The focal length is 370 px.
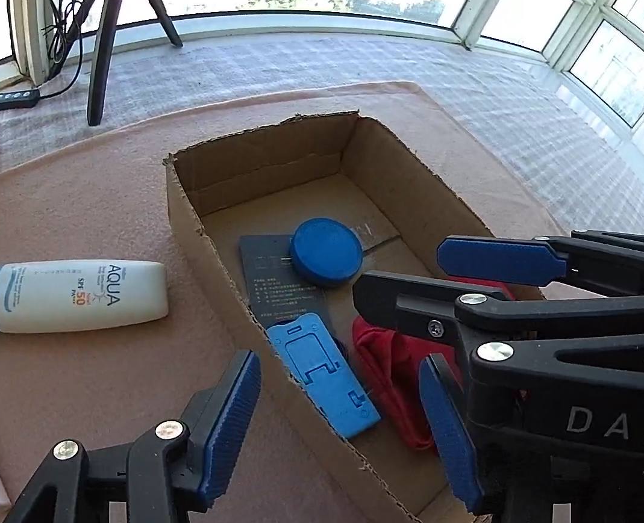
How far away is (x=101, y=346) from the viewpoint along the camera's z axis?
187 millimetres

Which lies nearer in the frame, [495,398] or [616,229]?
[495,398]

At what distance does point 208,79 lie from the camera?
1.218 ft

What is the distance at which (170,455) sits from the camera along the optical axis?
6.8 centimetres

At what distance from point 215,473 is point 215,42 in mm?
518

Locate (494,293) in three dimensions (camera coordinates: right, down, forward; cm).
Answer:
(4.6, 0.9, 9.1)

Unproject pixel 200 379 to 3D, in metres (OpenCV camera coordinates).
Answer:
(-0.069, 0.067, 0.196)

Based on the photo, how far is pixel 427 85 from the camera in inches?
20.43

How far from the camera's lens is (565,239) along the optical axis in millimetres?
130

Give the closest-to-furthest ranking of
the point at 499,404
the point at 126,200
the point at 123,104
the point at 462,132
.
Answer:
1. the point at 499,404
2. the point at 126,200
3. the point at 123,104
4. the point at 462,132

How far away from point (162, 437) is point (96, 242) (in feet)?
0.657

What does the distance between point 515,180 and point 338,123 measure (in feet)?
0.905

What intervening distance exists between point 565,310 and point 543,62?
4.970ft

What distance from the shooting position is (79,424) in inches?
6.24

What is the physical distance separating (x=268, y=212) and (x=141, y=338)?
0.129 meters

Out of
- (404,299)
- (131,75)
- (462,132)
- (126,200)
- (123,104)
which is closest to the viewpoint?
(404,299)

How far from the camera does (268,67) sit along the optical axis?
0.421 metres

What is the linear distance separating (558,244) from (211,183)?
0.208 meters

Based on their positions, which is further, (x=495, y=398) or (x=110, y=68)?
(x=110, y=68)

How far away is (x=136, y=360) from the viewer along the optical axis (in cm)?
19.0

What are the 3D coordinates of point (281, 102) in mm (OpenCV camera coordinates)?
(-45, -170, 370)

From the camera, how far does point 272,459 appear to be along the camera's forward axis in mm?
181

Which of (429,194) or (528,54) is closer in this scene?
(429,194)
